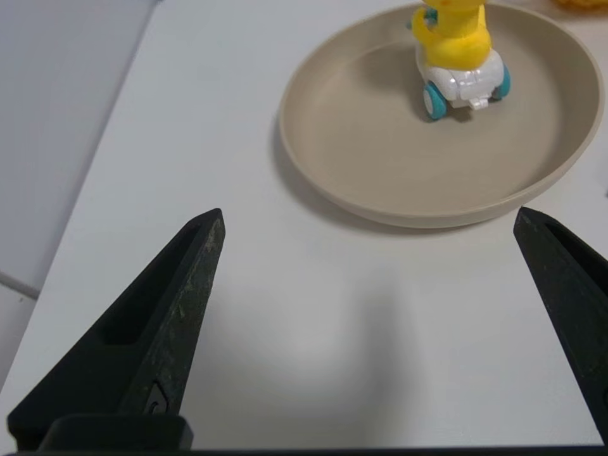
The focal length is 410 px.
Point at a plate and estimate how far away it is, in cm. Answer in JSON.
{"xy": [418, 173], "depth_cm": 27.6}
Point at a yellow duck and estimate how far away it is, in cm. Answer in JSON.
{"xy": [455, 42], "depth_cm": 26.1}
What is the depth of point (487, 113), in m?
0.29
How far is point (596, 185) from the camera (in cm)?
24.7
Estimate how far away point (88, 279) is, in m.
0.29
